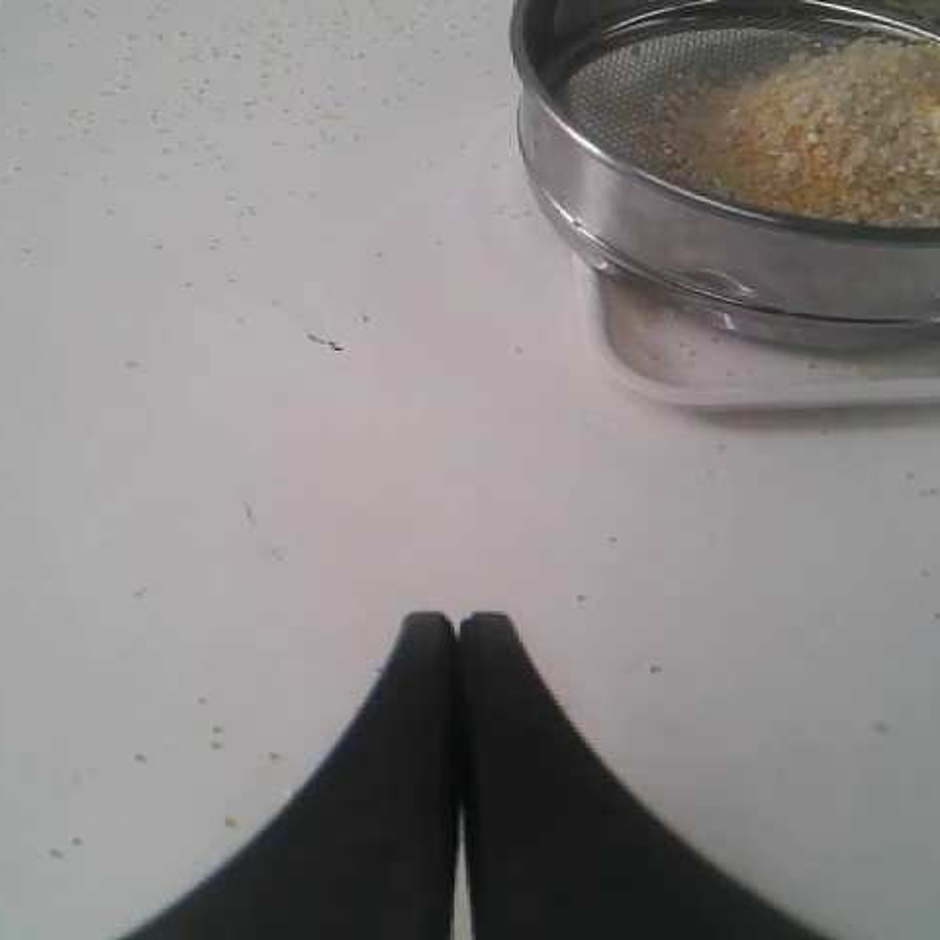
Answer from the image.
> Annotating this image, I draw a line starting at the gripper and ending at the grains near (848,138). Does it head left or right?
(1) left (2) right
(2)
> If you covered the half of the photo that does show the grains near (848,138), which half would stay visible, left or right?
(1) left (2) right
(1)
